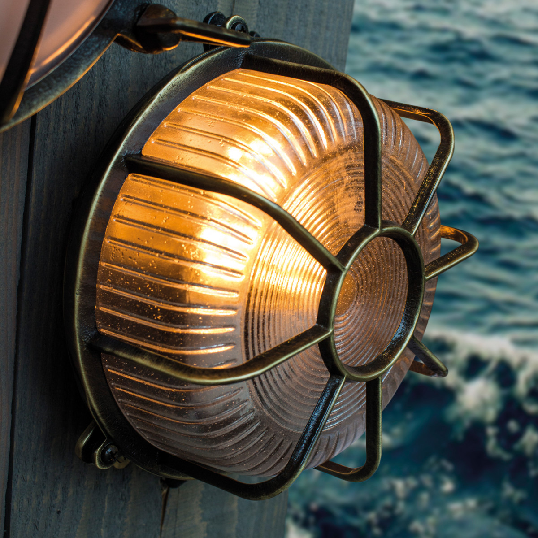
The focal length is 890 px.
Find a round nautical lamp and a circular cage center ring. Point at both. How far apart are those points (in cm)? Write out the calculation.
Round nautical lamp: pixel (255, 271), depth ≈ 42.1 cm
Circular cage center ring: pixel (340, 302), depth ≈ 45.4 cm
Offset in the image plane ≈ 4.5 cm
Depth offset = 45.4 − 42.1 = 3.3 cm
Distance = √(offset in the image plane² + depth offset²) = √(4.5² + 3.3²) = 5.6 cm
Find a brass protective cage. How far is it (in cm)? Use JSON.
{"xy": [330, 262], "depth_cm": 41.4}
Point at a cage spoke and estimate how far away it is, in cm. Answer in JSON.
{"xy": [210, 374], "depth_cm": 39.1}
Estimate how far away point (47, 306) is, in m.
0.473
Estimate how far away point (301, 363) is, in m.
0.453
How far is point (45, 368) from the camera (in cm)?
47.9
